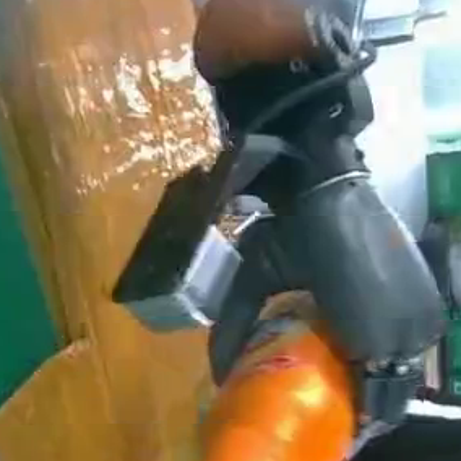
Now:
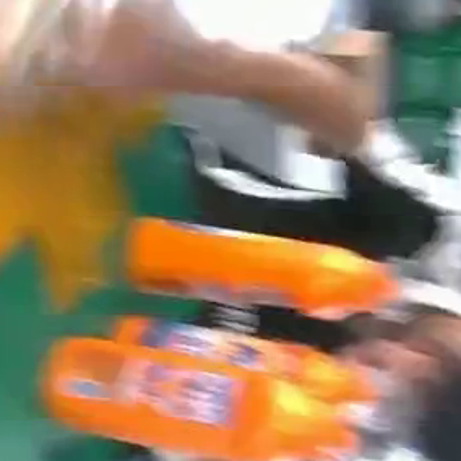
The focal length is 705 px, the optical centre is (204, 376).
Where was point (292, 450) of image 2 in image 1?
out of view
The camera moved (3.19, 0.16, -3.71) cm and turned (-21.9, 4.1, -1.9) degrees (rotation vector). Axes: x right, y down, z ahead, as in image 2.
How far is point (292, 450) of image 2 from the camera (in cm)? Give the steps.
Same point in image 1: out of view, so can't triangulate
Estimated depth ≈ 57.9 cm
